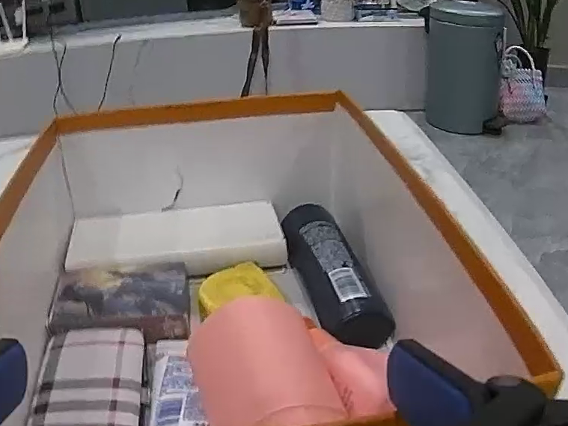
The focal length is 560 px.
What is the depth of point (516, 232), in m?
1.153
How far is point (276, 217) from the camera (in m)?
0.443
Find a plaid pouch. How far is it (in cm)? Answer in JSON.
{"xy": [90, 379], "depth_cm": 29.1}
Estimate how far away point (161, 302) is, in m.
0.344
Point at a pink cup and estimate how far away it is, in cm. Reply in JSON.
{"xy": [261, 375], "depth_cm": 22.9}
